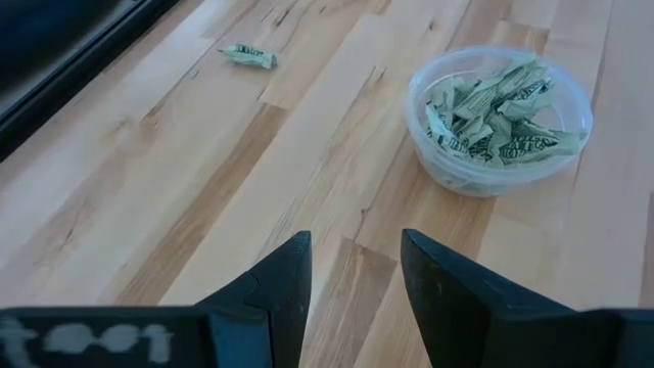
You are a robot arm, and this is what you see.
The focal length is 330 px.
[request] Would you say the translucent whitish cup near (429, 153) is less than 9.3 inches from the gripper's fingertips? Return a boolean.
[reply] true
